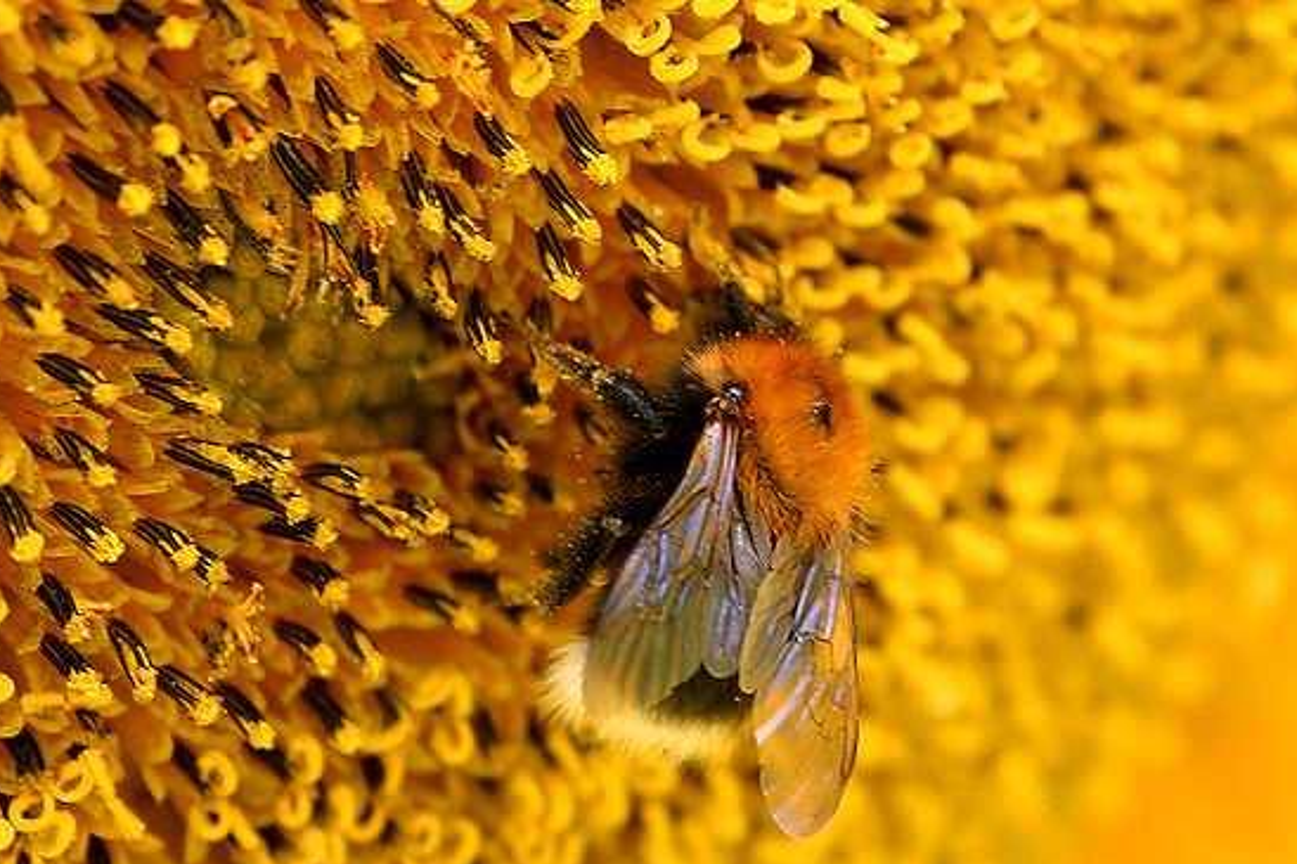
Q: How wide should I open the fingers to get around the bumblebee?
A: 0.3 in.
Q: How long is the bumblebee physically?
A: 0.6 in.
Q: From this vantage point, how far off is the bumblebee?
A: 4.3 in.
